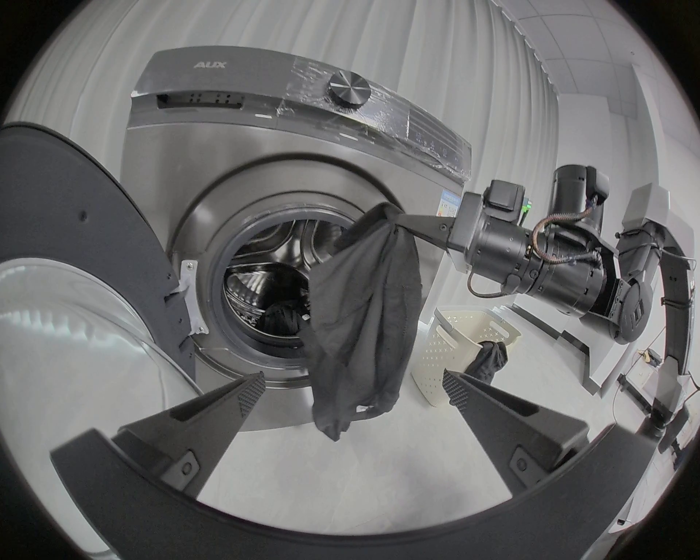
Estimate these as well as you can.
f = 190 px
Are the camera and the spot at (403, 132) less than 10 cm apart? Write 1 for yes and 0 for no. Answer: 0
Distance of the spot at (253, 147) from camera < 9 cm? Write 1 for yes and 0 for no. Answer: 0
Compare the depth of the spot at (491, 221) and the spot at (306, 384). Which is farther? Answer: The spot at (306, 384).
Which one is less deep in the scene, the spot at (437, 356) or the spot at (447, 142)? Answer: The spot at (447, 142).
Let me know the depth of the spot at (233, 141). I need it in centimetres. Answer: 17.7 cm.
